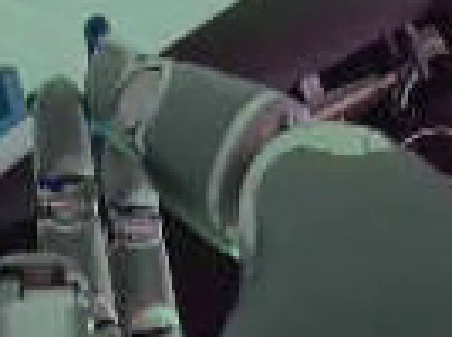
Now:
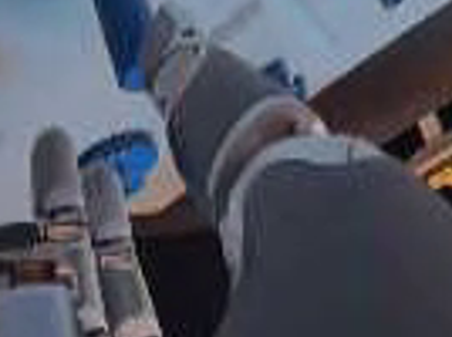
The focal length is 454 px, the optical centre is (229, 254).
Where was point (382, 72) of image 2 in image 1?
[212, 53]
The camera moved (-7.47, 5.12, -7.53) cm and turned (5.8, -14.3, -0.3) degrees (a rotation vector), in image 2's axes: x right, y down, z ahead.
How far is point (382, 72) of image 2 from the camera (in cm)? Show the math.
Match in image 1: (212, 53)
Lens distortion: too large to triangulate
Depth by eye ≈ 39.9 cm
